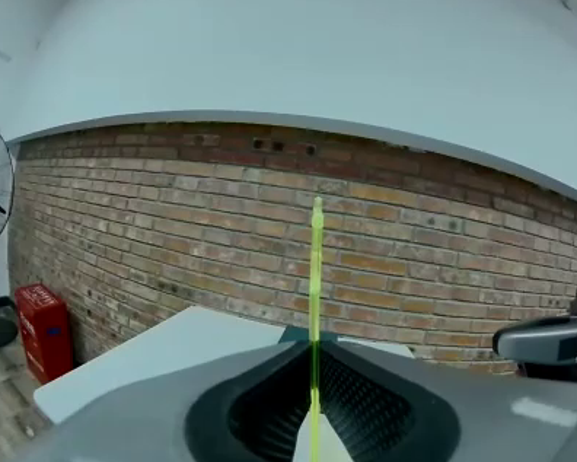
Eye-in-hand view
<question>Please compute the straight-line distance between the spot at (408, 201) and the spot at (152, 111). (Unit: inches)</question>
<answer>Best guess: 37.4 inches.</answer>
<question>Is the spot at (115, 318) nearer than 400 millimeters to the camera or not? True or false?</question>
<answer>False</answer>
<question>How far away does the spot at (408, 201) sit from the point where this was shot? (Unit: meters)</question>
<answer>It's about 0.664 meters away.</answer>
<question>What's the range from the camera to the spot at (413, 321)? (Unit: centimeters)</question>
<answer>I'd say 65.3 centimeters.</answer>
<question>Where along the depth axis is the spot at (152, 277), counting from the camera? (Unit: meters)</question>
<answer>0.823 meters.</answer>
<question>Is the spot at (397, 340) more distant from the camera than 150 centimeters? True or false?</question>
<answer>False</answer>
